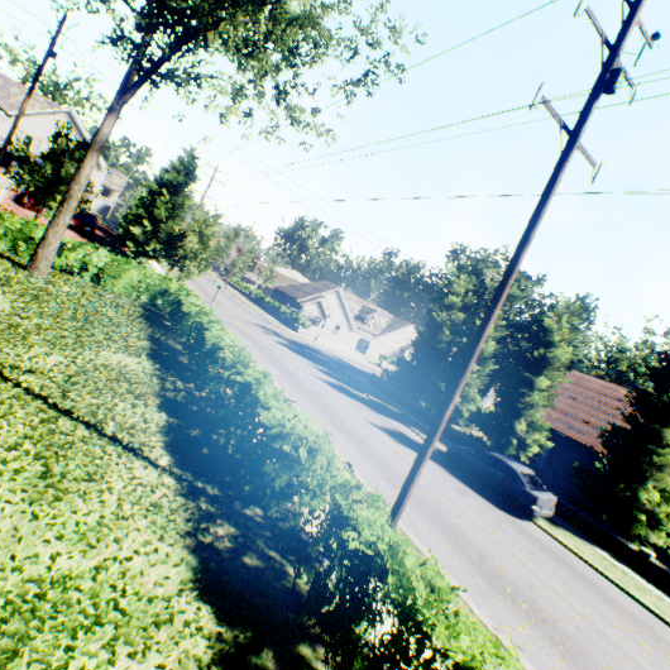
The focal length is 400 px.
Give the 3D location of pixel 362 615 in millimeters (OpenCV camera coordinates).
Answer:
(354, 3509, 5178)

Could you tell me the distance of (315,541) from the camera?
22.3 feet

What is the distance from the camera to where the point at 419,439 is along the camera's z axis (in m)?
21.5

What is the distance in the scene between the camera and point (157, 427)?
9706 millimetres

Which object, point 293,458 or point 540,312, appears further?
point 540,312

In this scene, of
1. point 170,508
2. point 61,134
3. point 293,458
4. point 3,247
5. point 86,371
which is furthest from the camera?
point 61,134

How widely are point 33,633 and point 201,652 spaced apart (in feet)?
5.72

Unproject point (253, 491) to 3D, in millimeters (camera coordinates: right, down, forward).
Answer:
(-1584, 3067, 8131)

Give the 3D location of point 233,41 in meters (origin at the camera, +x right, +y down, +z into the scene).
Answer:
(-3.82, -11.13, 15.13)

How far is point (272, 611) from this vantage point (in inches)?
234

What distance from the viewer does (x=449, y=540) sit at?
10.9m

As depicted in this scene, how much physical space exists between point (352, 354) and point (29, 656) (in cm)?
4923

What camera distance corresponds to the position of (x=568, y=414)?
24612mm

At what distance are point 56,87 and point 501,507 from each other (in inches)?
3230

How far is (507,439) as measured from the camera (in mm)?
23012

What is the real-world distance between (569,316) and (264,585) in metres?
23.0

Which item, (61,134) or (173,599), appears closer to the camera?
(173,599)

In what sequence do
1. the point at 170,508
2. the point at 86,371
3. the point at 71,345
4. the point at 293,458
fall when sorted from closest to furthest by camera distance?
the point at 170,508 → the point at 293,458 → the point at 86,371 → the point at 71,345

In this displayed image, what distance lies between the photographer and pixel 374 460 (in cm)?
1463

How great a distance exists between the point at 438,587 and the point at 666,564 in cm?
2013

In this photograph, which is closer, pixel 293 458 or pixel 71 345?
pixel 293 458

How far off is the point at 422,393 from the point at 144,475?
77.8ft

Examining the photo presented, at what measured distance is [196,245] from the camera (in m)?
25.9
